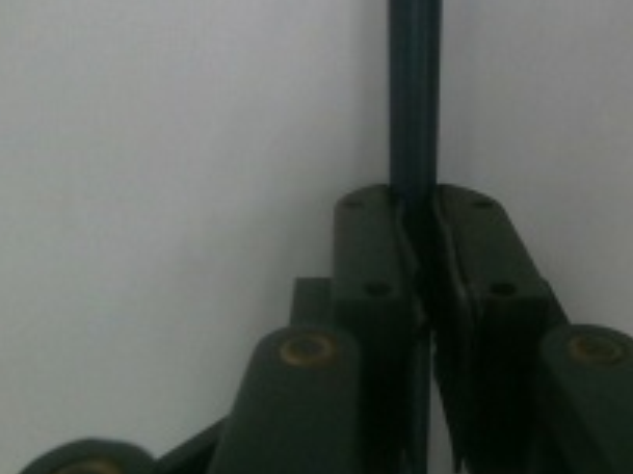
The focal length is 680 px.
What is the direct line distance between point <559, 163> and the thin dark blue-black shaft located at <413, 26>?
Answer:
about 0.037 m
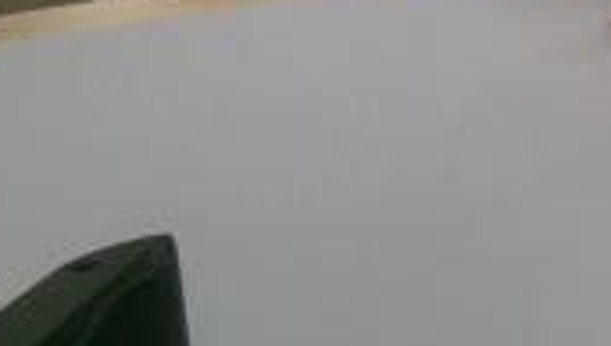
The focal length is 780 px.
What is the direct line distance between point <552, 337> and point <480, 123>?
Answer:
about 0.134 m
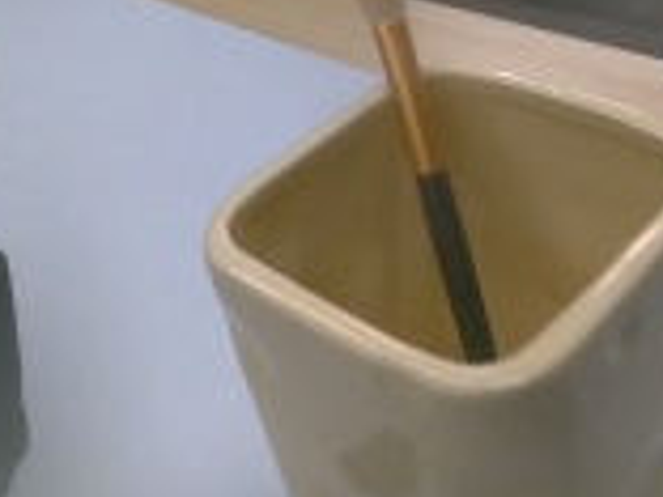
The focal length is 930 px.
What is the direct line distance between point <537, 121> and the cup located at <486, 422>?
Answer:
about 0.084 m
